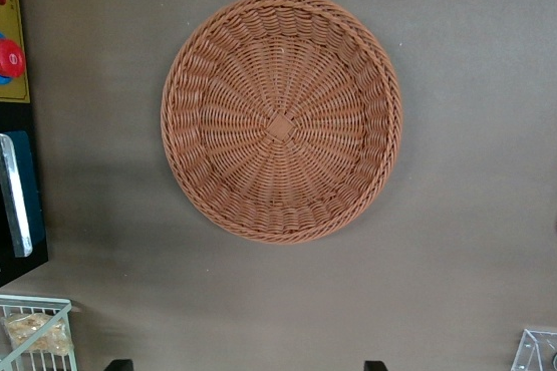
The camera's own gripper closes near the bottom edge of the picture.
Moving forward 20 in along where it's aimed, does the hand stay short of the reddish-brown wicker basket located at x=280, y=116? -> No
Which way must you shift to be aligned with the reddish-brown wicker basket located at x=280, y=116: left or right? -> Right
